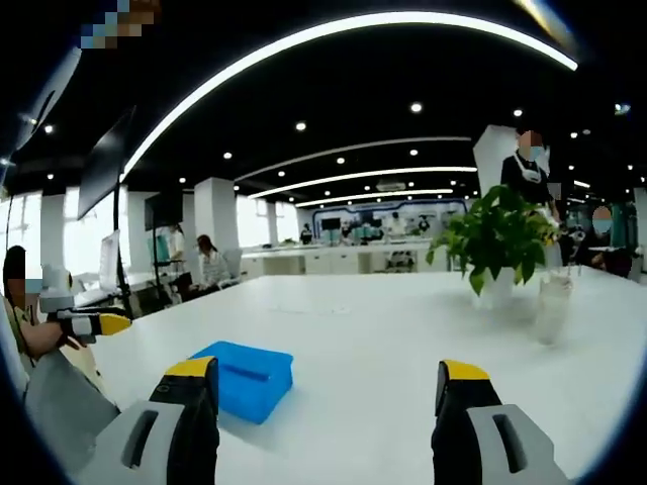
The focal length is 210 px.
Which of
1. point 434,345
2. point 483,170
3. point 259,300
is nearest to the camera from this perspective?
point 434,345

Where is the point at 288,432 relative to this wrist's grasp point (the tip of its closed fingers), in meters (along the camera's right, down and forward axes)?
(-0.050, 0.152, 0.072)

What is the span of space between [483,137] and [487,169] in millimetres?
541

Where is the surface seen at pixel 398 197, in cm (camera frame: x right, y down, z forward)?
(172.8, -148.8, 470.3)

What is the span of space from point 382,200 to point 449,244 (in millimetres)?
4571

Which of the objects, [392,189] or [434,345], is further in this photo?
[392,189]

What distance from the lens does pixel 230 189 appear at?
4.087 meters

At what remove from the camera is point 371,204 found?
4.912m

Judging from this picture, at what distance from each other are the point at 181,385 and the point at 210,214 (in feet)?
14.029

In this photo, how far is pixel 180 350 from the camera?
39.3cm

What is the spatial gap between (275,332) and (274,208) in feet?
16.205

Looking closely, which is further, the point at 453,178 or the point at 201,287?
the point at 453,178

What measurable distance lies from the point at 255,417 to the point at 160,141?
3.695m

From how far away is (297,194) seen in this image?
198.44 inches

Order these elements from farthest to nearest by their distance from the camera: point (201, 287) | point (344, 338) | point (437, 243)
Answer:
point (201, 287), point (437, 243), point (344, 338)

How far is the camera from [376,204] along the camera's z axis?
4880 mm

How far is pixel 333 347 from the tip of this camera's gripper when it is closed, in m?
0.324

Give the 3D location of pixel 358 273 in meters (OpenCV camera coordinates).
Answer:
(0.430, 0.175, 2.807)

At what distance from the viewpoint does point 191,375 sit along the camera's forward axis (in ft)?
0.339

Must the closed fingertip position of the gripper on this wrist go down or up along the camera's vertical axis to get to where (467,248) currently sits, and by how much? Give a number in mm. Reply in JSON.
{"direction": "up", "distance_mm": 91}

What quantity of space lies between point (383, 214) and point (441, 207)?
144.2cm

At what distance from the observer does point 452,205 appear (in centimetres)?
431.9

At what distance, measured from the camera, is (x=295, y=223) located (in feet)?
17.035

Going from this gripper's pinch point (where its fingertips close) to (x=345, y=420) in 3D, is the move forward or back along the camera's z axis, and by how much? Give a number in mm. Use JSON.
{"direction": "forward", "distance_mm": 92}

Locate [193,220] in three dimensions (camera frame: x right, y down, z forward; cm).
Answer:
(-304.6, -90.8, 417.5)

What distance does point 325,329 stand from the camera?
0.516 meters

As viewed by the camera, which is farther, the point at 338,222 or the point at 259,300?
the point at 338,222
